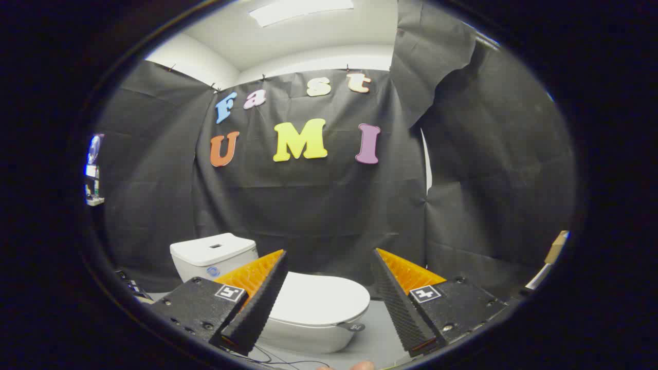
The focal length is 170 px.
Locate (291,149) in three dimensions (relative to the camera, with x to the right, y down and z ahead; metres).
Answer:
(-0.245, -0.259, 0.913)

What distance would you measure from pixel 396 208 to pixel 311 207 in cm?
46.0

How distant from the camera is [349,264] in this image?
849 millimetres

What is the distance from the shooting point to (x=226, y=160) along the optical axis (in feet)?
3.115

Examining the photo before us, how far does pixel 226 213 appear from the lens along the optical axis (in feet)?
3.025

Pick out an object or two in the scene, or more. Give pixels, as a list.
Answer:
- pale grey floor (378, 339)
- tank (213, 255)
- toilet (309, 329)

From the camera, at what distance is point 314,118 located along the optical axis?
3.011ft

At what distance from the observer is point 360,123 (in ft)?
2.940

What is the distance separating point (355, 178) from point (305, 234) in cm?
44.9

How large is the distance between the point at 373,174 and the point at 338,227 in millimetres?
377

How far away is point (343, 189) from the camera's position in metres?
0.882

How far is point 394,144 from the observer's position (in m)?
0.870

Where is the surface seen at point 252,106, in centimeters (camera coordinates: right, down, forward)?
(-59.3, -68.7, 96.2)

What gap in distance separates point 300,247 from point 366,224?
1.327ft

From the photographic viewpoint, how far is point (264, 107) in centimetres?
94.1
